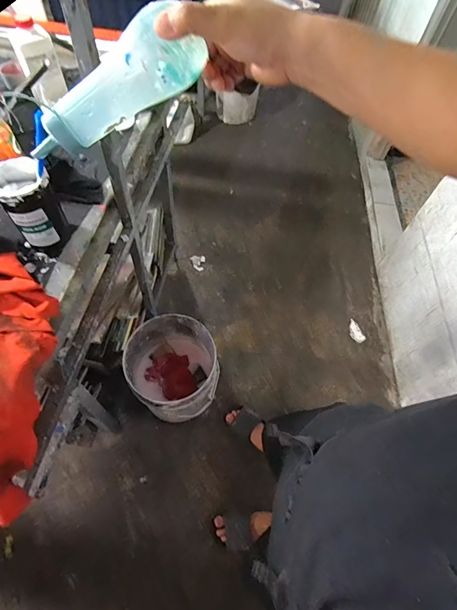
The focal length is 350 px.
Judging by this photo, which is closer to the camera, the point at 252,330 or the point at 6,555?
the point at 6,555

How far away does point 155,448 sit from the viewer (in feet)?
4.369

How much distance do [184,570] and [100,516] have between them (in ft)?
1.095

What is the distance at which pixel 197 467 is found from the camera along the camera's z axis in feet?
4.362

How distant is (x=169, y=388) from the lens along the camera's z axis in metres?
1.247

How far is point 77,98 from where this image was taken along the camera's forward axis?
315mm

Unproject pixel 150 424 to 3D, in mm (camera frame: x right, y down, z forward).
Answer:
(-297, 451, 1338)

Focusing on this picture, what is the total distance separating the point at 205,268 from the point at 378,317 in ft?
2.791

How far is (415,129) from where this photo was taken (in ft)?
1.029

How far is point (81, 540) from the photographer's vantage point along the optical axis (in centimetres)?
118.9

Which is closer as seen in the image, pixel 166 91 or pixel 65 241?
pixel 166 91

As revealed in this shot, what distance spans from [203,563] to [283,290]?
3.664 ft

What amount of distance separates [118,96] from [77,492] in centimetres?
132.5

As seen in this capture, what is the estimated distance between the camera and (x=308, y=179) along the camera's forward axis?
1.937 meters

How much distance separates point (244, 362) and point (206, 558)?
686 millimetres

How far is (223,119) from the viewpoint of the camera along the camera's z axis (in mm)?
2314

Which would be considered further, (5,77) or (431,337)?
(431,337)

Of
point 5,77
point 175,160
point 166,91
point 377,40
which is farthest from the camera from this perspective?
point 175,160

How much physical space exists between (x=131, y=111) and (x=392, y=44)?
24.0 centimetres

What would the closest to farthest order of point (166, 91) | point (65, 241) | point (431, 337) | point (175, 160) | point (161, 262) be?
point (166, 91)
point (65, 241)
point (431, 337)
point (161, 262)
point (175, 160)

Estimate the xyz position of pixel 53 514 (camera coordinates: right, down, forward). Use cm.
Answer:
(-58.8, 70.1, 119.6)

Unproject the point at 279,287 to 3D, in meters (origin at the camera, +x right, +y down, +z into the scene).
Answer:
(0.251, -0.090, 1.711)

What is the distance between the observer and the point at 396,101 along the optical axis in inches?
12.02
